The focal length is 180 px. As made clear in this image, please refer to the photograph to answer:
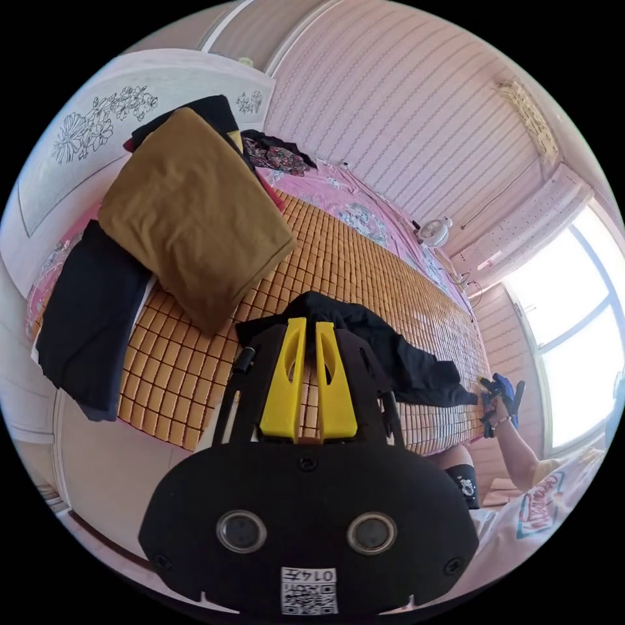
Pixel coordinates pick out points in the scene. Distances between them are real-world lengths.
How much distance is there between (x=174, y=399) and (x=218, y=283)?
0.689ft

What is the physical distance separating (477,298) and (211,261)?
8.089 feet

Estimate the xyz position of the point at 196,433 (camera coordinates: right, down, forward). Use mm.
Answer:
(-192, 185, 226)

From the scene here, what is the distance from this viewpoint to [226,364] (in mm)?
301

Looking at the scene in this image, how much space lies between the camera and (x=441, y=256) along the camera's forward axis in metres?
1.471

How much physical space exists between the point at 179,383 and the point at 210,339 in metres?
0.098

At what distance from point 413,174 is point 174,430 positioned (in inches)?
90.93

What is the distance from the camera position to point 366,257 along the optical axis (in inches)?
27.99

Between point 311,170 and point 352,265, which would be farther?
point 311,170

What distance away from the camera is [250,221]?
272 millimetres

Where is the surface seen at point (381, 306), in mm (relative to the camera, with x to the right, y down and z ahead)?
(227, -44, 605)

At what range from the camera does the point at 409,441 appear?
40.7 centimetres

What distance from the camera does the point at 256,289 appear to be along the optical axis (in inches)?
15.62

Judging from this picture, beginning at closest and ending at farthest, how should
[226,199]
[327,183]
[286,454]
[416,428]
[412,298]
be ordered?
[286,454], [226,199], [416,428], [412,298], [327,183]

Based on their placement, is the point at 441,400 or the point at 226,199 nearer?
the point at 226,199

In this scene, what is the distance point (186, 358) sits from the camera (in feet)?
0.889

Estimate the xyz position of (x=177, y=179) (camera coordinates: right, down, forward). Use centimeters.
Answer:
(-20.2, -20.5, 17.5)

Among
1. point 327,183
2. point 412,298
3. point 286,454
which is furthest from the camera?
point 327,183

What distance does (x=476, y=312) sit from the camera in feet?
5.301

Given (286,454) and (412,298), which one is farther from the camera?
(412,298)

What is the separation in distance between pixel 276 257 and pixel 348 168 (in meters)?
1.746

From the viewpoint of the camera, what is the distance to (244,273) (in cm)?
30.5

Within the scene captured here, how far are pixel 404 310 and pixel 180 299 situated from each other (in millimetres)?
719
